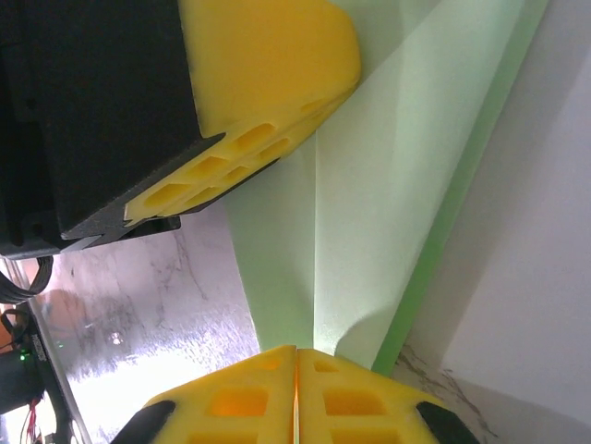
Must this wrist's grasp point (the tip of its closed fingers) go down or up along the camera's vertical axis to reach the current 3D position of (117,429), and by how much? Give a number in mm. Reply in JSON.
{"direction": "down", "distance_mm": 100}

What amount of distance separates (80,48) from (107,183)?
0.080 feet

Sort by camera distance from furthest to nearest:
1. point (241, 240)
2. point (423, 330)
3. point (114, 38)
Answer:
point (241, 240) > point (423, 330) > point (114, 38)

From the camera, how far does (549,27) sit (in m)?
0.062

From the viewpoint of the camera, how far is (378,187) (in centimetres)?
8.8

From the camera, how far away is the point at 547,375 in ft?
0.217

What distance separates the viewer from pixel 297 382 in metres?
0.074

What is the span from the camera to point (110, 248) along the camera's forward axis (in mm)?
223

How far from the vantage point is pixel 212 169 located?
0.078 meters

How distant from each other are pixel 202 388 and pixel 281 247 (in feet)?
0.176

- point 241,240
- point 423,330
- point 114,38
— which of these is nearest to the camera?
point 114,38

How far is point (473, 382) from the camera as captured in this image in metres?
0.076

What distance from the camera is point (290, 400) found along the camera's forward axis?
66mm

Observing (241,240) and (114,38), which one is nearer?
(114,38)

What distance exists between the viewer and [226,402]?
7.2cm

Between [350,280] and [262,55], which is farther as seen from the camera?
[350,280]

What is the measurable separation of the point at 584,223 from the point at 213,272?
11.7 centimetres

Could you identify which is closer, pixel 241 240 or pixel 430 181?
pixel 430 181

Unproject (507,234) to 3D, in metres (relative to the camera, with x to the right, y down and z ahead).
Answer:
(0.041, 0.002, 0.069)

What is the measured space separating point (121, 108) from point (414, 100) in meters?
0.059

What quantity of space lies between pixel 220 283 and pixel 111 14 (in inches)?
3.86

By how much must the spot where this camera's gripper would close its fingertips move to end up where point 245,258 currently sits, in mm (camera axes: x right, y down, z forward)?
(-18, -24, 35)

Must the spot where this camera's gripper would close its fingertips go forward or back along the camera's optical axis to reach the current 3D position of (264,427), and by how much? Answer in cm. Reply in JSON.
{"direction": "back", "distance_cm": 3.6}

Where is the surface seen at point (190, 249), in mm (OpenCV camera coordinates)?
(-44, 10, 154)

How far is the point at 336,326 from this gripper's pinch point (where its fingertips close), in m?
0.015

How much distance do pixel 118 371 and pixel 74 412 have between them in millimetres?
143

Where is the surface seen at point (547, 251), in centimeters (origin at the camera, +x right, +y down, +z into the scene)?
(4.5, 0.5, 6.5)
